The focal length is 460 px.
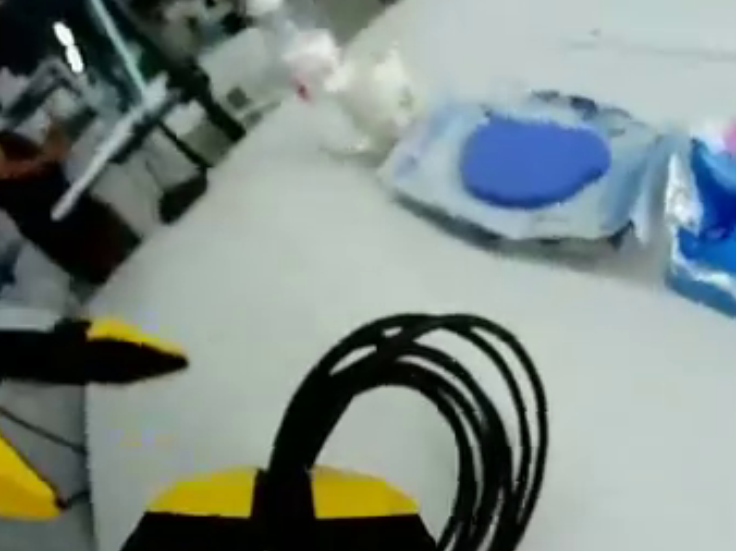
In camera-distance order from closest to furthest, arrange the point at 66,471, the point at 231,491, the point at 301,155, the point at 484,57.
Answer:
the point at 231,491
the point at 66,471
the point at 484,57
the point at 301,155

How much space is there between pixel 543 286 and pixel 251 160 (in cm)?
49.0

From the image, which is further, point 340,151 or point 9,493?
point 340,151

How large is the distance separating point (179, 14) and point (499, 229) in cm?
502.1

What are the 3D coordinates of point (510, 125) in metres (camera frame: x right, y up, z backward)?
(0.103, 0.102, -0.302)

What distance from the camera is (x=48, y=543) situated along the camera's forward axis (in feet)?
0.759

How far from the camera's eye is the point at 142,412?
34.8 centimetres

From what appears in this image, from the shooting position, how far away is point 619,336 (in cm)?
18.4

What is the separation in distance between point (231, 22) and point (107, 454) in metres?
4.932

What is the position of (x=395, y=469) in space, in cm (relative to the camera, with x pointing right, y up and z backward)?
(1.6, -9.1, -20.4)

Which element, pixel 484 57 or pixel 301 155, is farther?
pixel 301 155

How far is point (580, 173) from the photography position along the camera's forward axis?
0.240 m

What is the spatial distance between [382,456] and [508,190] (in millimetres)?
164

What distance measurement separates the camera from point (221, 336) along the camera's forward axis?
36.0cm

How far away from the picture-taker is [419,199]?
0.309 metres

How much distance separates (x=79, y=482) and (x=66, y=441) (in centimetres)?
6.1

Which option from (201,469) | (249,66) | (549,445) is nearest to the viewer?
(549,445)

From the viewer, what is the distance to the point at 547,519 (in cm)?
15.1

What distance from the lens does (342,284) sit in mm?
319

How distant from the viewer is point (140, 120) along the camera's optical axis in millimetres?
613

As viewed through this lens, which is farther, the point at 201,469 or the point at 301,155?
the point at 301,155

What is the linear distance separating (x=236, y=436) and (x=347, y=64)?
12.23 inches

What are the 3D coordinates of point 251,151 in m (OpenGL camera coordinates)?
(-0.166, 0.182, -0.641)
